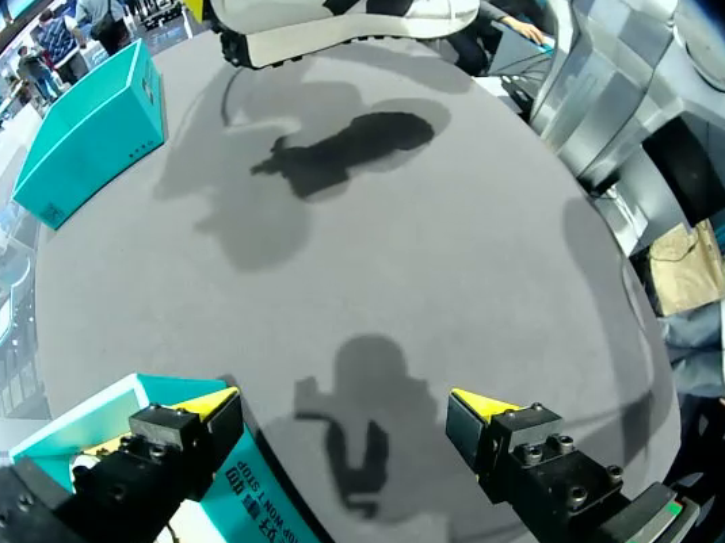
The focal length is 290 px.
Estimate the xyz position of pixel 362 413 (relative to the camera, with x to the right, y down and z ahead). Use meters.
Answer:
(0.000, 0.137, 0.254)

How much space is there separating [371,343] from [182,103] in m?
0.569

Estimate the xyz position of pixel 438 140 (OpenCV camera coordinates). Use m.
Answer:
(0.114, -0.199, 0.390)

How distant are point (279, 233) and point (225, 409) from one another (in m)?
0.252

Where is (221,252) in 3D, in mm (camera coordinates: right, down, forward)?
(-164, -24, 306)

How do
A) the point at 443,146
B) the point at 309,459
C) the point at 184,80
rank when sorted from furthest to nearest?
the point at 184,80 → the point at 443,146 → the point at 309,459

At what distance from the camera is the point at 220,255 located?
0.999ft

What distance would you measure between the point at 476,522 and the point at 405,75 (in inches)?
27.89

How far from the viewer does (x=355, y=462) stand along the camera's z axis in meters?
0.235

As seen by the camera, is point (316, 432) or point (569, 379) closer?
point (316, 432)

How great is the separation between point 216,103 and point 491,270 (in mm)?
528

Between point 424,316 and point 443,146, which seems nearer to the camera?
point 424,316

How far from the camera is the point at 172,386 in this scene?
0.521 feet

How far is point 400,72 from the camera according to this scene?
18.15 inches

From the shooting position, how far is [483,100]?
44.7 centimetres

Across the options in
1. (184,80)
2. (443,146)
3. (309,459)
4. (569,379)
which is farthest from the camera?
(184,80)

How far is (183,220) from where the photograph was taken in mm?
320

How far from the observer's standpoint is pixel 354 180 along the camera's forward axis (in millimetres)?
351

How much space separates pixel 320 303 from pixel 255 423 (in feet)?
0.464

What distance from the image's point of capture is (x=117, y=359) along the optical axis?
247 mm

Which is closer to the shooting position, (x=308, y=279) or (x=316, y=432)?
(x=316, y=432)

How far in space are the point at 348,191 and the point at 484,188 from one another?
0.186 meters

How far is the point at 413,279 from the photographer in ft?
1.008
